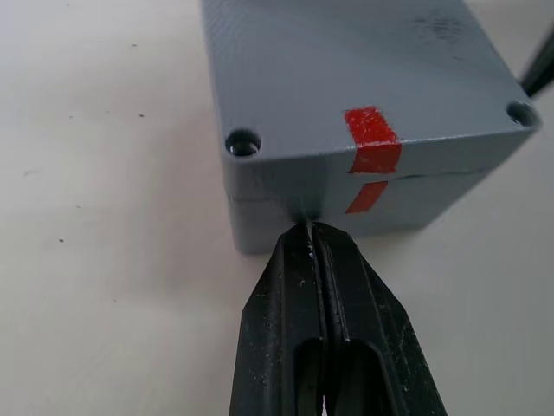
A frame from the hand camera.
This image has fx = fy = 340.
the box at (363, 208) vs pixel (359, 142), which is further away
My answer is the box at (363, 208).
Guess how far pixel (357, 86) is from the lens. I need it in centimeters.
8.0 cm.
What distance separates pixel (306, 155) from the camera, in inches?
2.8 in.
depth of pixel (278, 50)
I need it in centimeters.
Maybe 8.5 cm.
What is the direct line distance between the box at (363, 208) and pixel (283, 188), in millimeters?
Roughly 29 mm in a straight line.
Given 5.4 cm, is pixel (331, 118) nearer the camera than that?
no
